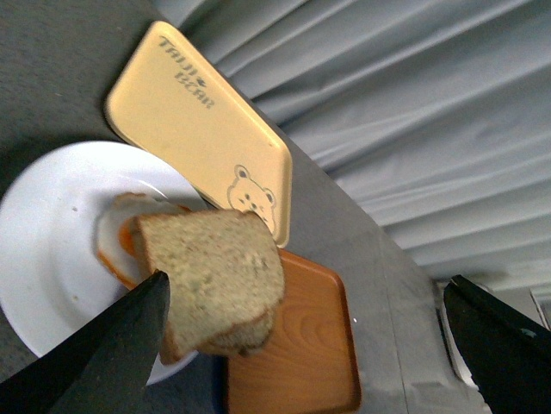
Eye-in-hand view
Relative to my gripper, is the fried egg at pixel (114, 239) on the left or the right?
left
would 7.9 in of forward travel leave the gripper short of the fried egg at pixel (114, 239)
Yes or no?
no
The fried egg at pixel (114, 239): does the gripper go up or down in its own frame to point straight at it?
down
